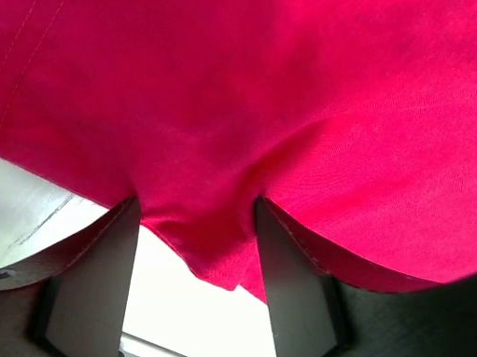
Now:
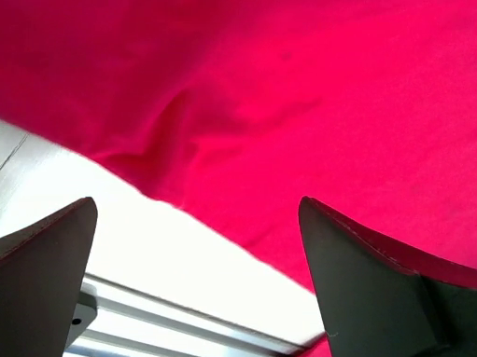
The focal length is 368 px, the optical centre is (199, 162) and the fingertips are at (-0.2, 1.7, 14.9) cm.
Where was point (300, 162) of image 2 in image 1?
[372, 241]
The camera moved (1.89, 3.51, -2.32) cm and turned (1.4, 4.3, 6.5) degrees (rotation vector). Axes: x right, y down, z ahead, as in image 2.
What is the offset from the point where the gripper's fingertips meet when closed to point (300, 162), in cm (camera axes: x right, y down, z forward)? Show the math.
Same point in image 1: (372, 241)
Lens distortion: small
With the camera's turn undone = (372, 241) rotated by (-1.4, -4.3, -6.5) degrees = (348, 230)
Shift in y = 230 - 162 = 68 px
Pixels from centre = 230 - 162 = 68 px
Depth = (focal length · move down - pixels from centre · move ahead) / shift = (368 · 3.51 - 68 · (-2.32)) / 68 = (1291.68 - (-157.76)) / 68 = 1449.44 / 68 = 21.3 cm
Right of the camera = (x - centre x) · depth / focal length = (300 - 199) · 21.3 / 368 = 5.8 cm
Down from the camera = (y - centre y) · depth / focal length = (162 - 162) · 21.3 / 368 = 0.0 cm
From the fingertips = (right, down, depth) - fingertips = (5.8, 0.0, 21.3) - (-0.2, 1.7, 14.9) = (6.0, -1.7, 6.4) cm
Between the fingers? no
